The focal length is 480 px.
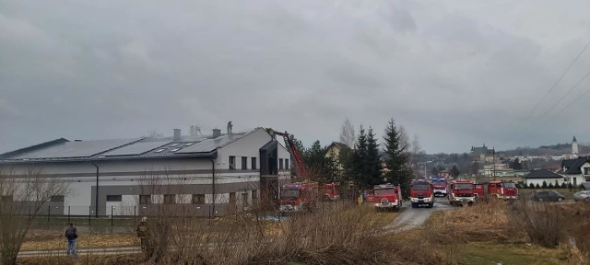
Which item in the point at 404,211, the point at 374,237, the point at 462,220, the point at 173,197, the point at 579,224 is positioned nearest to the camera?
the point at 173,197

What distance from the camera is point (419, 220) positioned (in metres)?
30.6

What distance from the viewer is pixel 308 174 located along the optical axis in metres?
18.7

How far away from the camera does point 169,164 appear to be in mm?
38094

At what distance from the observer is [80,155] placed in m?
41.8

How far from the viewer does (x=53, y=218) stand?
38.5m

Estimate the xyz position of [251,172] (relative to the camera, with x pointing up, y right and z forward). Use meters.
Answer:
(-3.61, -3.94, 43.50)

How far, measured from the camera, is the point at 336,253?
1497 cm

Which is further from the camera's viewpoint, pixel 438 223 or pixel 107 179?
pixel 107 179

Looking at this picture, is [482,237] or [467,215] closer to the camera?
[482,237]

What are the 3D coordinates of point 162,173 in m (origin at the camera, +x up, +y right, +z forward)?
(-1.36, -4.39, 16.03)

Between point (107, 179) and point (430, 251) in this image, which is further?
point (107, 179)

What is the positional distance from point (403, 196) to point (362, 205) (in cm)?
4602

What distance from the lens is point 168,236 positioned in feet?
41.8

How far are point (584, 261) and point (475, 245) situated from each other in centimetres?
510

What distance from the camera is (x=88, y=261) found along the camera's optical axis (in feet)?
51.1

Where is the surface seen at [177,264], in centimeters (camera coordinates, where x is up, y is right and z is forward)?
(-345, -307, 1261)

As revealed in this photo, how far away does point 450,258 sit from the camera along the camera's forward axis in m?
17.4

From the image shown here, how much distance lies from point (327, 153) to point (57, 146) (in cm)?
3805

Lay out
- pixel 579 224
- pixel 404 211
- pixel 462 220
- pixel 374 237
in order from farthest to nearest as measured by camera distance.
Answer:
pixel 404 211 > pixel 462 220 > pixel 579 224 > pixel 374 237

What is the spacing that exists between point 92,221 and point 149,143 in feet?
34.5

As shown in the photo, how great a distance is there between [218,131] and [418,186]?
64.5 feet

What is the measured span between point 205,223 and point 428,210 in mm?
31687
